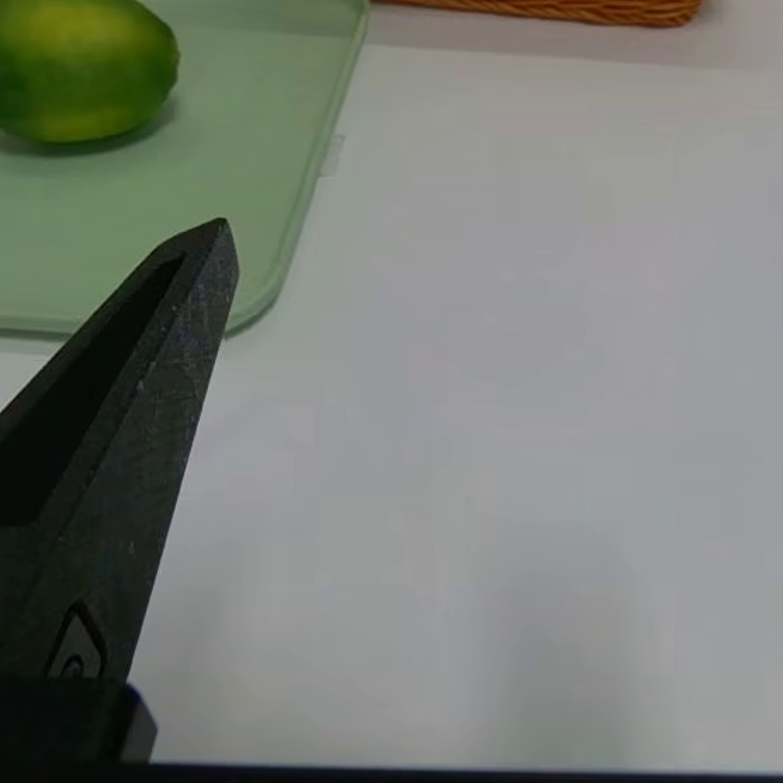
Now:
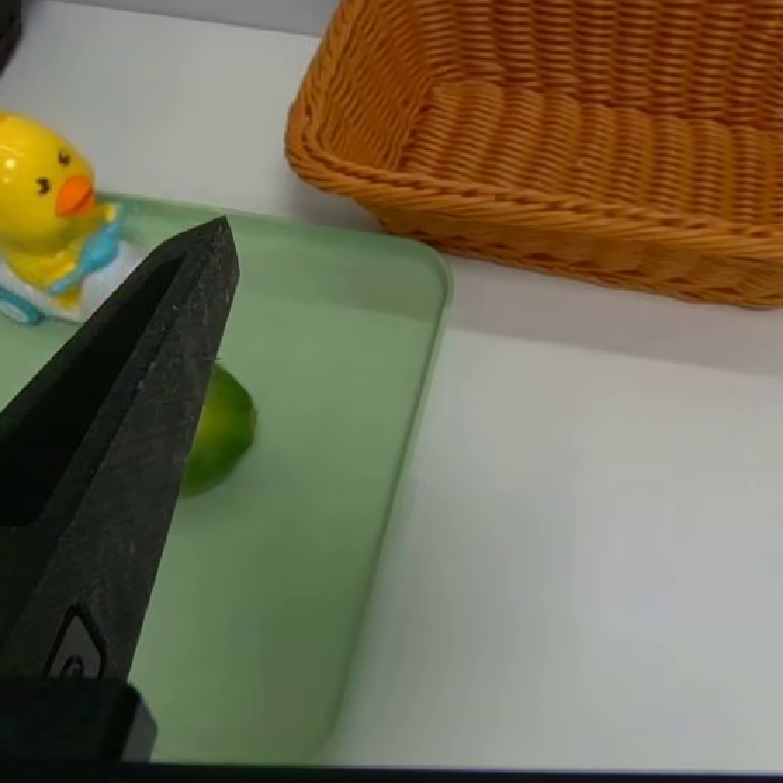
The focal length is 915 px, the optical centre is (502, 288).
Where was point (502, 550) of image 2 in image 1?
[434, 176]
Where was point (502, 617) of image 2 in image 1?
[439, 218]
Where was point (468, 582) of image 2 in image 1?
[402, 197]
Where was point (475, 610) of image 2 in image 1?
[411, 214]
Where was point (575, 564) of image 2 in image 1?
[508, 183]
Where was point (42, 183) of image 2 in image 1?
out of view
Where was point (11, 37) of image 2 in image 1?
out of view
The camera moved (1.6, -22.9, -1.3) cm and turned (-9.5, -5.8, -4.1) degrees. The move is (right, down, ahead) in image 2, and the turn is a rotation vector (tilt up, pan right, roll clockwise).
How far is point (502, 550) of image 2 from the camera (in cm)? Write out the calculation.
In image 1: (434, 176)
Lens distortion: small
Corrected for the turn = (434, 176) rotated by (9.5, 5.8, 4.1) degrees = (540, 16)
Disparity in y = 16 - 550 = -534 px
Pixels from centre = 16 - 288 = -272 px
Depth = (focal length · move down - pixels from centre · move ahead) / disparity = (915 · (-22.9) - (-272) · (-1.3)) / (-534) = (-20953.5 - 353.6) / (-534) = -21307.1 / (-534) = 39.9 cm
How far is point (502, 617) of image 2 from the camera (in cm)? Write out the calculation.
In image 1: (439, 218)
Lens distortion: small
Corrected for the turn = (439, 218) rotated by (9.5, 5.8, 4.1) degrees = (542, 61)
Disparity in y = 61 - 617 = -556 px
Pixels from centre = 61 - 288 = -227 px
Depth = (focal length · move down - pixels from centre · move ahead) / disparity = (915 · (-22.9) - (-227) · (-1.3)) / (-556) = (-20953.5 - 295.1) / (-556) = -21248.6 / (-556) = 38.2 cm
